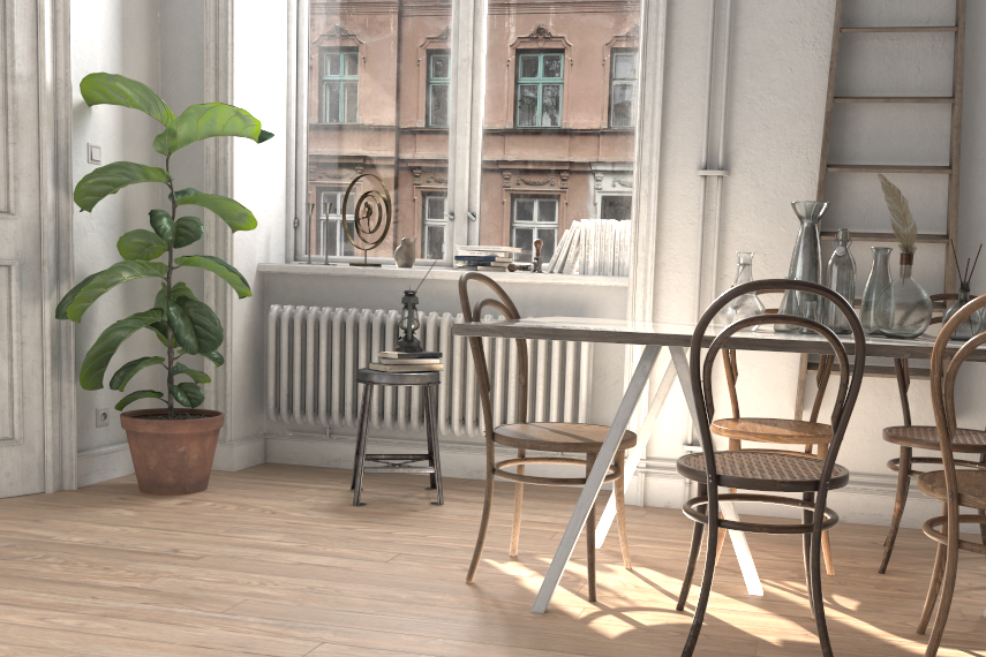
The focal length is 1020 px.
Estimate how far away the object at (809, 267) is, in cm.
307.2
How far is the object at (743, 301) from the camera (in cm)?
288.2
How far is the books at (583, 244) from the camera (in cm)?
457.5
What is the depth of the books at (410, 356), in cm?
418.0
